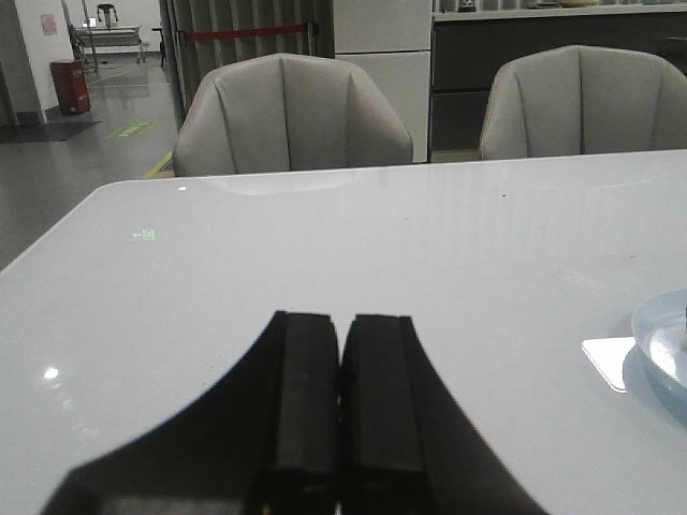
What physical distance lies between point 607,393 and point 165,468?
379 mm

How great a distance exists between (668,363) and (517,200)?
0.374m

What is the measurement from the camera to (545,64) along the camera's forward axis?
108.1cm

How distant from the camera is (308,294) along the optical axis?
0.522 meters

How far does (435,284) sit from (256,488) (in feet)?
1.559

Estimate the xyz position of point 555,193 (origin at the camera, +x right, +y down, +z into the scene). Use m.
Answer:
(0.303, -0.058, 0.759)

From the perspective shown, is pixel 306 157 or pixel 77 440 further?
pixel 306 157

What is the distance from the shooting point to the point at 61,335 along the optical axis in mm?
475

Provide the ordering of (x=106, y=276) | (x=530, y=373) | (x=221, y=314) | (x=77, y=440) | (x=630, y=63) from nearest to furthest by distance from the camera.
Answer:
(x=77, y=440) < (x=530, y=373) < (x=221, y=314) < (x=106, y=276) < (x=630, y=63)

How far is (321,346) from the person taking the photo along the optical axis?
0.103m

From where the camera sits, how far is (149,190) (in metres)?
0.864

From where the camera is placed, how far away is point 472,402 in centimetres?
36.8

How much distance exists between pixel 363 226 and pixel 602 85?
0.698m

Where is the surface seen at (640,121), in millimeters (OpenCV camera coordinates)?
(587, -222, 1053)

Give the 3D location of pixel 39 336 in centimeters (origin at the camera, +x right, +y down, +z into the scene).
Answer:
(-27.3, 9.2, 47.5)

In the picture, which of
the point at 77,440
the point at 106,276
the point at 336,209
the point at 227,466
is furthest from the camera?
the point at 336,209

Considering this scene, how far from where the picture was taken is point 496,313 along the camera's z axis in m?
0.473

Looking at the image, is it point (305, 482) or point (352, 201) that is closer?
point (305, 482)

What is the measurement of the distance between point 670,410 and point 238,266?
1.369ft

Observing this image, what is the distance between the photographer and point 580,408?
35.9 cm

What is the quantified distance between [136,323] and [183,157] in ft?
2.025

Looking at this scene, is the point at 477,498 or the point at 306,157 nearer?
the point at 477,498

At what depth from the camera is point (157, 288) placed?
0.549 metres
